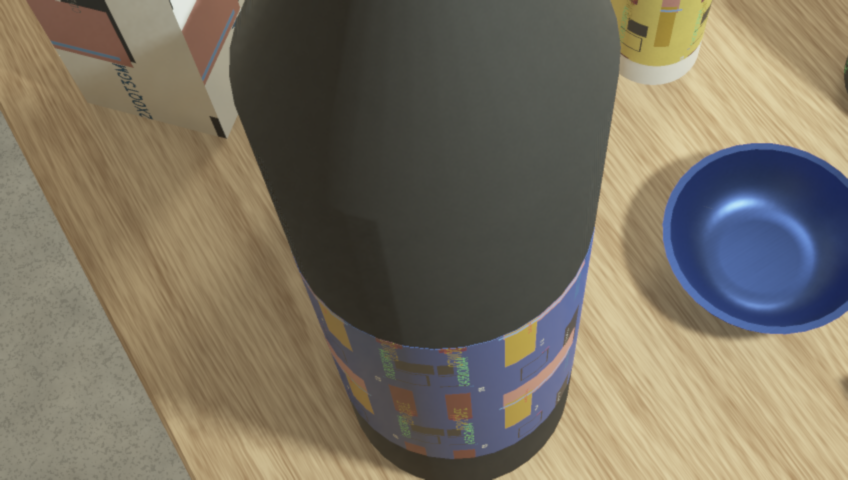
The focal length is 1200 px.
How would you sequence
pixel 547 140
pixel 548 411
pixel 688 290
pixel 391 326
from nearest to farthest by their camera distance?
pixel 547 140 → pixel 391 326 → pixel 548 411 → pixel 688 290

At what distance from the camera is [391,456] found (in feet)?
1.49

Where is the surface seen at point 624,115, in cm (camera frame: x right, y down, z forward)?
(8.8, -5.5, 52.4)

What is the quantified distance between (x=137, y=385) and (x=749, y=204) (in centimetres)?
107.2

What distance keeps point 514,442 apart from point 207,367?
13.7cm

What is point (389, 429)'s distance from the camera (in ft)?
1.35

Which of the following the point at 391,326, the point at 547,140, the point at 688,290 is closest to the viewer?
the point at 547,140

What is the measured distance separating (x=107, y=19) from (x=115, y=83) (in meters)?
0.05

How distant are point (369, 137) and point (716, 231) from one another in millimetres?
288

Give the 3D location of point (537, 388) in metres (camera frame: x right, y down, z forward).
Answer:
(0.036, 0.048, 0.383)

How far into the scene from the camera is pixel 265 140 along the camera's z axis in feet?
0.84

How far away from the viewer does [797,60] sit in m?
0.53

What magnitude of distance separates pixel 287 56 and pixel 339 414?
25.7 cm

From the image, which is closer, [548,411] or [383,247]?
[383,247]

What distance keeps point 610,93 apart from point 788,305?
0.818 ft

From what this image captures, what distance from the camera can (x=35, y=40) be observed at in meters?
0.56

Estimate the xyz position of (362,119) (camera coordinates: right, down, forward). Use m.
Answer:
(-0.012, -0.024, 0.237)

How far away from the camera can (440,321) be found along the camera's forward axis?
30.1cm

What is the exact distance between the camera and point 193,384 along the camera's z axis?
0.48 metres

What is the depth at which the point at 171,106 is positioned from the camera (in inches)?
20.42

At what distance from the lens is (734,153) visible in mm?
486

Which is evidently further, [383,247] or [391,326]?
[391,326]
